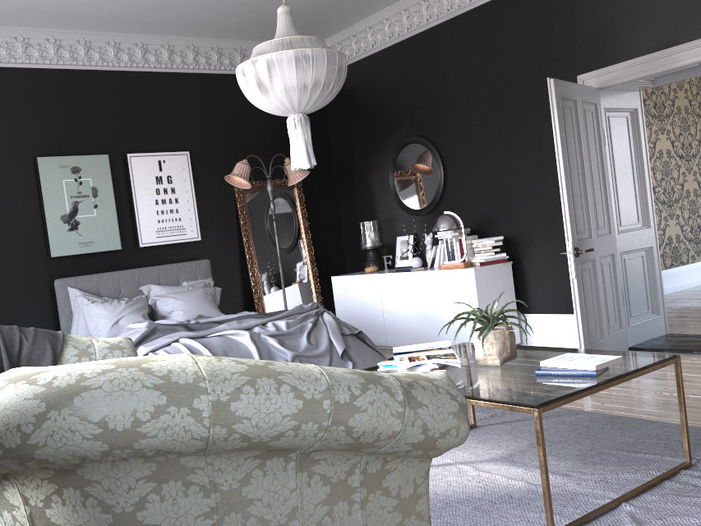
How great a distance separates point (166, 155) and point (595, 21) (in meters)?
4.73

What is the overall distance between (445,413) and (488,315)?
7.10 feet

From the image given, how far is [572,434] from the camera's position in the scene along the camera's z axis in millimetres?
4377

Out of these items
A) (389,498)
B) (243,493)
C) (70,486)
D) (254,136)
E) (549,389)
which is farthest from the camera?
(254,136)

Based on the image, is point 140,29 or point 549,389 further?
point 140,29

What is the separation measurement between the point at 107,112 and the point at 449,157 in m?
3.83

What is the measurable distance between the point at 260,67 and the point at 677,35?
3488 mm

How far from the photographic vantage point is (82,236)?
25.3 feet

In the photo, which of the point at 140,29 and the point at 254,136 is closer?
the point at 140,29

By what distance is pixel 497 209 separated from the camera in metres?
7.69

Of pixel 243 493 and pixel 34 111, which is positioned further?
pixel 34 111

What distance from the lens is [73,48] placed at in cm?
776

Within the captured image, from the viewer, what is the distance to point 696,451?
12.6 feet

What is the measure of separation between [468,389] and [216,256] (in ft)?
19.0

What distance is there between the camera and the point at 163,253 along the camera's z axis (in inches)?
327

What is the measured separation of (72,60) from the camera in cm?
774

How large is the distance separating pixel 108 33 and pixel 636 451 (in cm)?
677

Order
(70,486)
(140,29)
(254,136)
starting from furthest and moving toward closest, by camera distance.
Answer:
(254,136)
(140,29)
(70,486)

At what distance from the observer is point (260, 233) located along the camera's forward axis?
355 inches

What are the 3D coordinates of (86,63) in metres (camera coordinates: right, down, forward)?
(-2.87, -2.17, 7.86)

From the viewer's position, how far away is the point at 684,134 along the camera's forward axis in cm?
1079

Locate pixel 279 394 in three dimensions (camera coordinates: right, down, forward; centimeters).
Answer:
(-16, 29, 160)

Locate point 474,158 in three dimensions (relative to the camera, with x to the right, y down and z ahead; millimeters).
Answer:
(1323, -1119, 7850)
